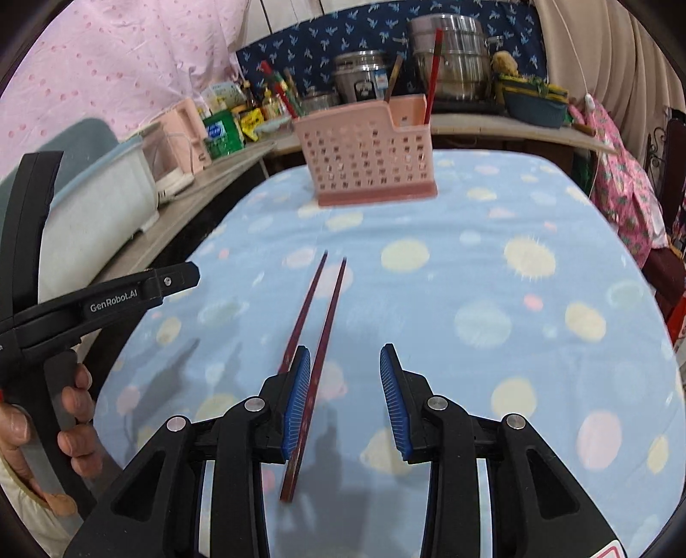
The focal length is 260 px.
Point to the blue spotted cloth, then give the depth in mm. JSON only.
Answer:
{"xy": [492, 265], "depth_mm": 234}

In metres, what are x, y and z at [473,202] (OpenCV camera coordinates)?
(0.175, -0.116, 0.318)

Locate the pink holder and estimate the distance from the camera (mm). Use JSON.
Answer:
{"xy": [369, 150], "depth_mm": 321}

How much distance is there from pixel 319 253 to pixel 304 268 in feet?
0.086

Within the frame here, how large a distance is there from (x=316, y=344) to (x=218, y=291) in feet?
0.565

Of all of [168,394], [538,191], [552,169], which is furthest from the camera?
[552,169]

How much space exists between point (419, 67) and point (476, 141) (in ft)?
1.169

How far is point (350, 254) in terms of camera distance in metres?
0.297

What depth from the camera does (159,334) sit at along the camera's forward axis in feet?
0.936

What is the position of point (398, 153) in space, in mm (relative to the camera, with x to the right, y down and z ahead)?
(72, -179, 316)

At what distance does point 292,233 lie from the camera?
0.365 m

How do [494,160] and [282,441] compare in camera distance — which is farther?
[494,160]

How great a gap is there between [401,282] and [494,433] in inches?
7.51

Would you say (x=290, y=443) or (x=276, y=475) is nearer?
(x=290, y=443)

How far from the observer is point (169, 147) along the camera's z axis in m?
0.545

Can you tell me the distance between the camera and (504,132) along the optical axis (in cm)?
50.2

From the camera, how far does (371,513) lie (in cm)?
11.9

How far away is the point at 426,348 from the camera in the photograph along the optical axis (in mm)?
195

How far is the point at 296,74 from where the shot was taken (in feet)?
3.130
